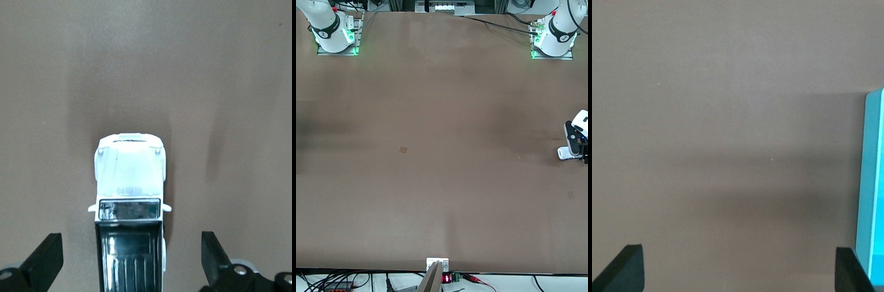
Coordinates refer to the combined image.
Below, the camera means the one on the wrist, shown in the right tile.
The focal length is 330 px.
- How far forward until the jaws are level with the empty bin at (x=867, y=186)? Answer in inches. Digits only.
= 14.3
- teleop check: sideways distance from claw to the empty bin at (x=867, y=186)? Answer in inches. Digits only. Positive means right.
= 7.2
